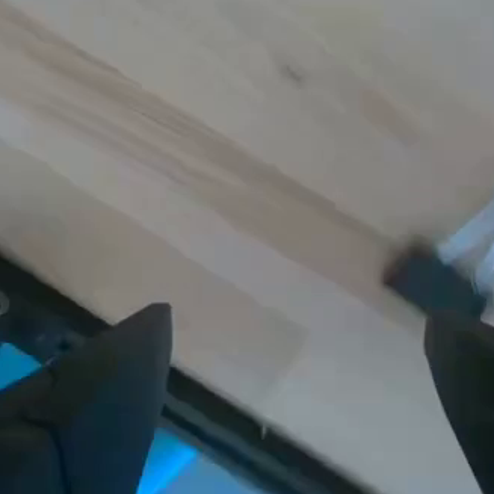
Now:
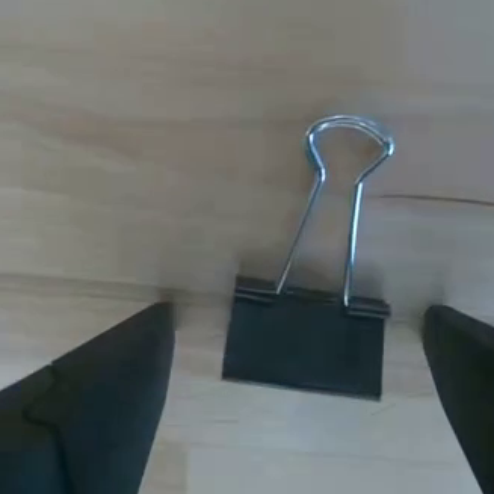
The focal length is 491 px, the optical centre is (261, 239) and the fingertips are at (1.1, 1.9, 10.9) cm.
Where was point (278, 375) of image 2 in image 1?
[418, 300]
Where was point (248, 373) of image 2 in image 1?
[398, 291]
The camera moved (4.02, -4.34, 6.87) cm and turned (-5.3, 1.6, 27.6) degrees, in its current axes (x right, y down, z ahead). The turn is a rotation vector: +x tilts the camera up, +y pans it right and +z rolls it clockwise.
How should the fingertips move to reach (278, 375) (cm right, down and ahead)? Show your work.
Same point in image 1: (418, 300)
Lens distortion: small
Corrected for the turn = (418, 300) rotated by (5.3, -1.6, -27.6) degrees = (403, 180)
Shift in y = 180 − 375 = -195 px
Pixels from centre = 180 − 239 = -59 px
Depth = (focal length × move down − pixels from centre × move ahead) ÷ shift = (491 × (-4.34) − (-59) × 6.87) ÷ (-195) = (-2130.94 − (-405.33)) ÷ (-195) = -1725.61 ÷ (-195) = 8.8 cm
Right of the camera = (x − centre x) × depth ÷ focal length = (278 − 261) × 8.8 ÷ 491 = 0.3 cm
Down from the camera = (y − centre y) × depth ÷ focal length = (375 − 239) × 8.8 ÷ 491 = 2.4 cm
From the fingertips = (right, down, depth) − fingertips = (0.3, 2.4, 8.8) − (1.1, 1.9, 10.9) = (-0.8, 0.5, -2.1) cm
Between the fingers? yes
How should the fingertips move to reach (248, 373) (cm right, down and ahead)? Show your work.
Same point in image 1: (398, 291)
Lens distortion: small
Corrected for the turn = (398, 291) rotated by (5.3, -1.6, -27.6) degrees = (382, 181)
Shift in y = 181 − 373 = -192 px
Pixels from centre = 181 − 239 = -58 px
Depth = (focal length × move down − pixels from centre × move ahead) ÷ shift = (491 × (-4.34) − (-58) × 6.87) ÷ (-192) = (-2130.94 − (-398.46)) ÷ (-192) = -1732.48 ÷ (-192) = 9.0 cm
Right of the camera = (x − centre x) × depth ÷ focal length = (248 − 261) × 9.0 ÷ 491 = -0.2 cm
Down from the camera = (y − centre y) × depth ÷ focal length = (373 − 239) × 9.0 ÷ 491 = 2.5 cm
From the fingertips = (right, down, depth) − fingertips = (-0.2, 2.5, 9.0) − (1.1, 1.9, 10.9) = (-1.3, 0.6, -1.9) cm
Between the fingers? yes
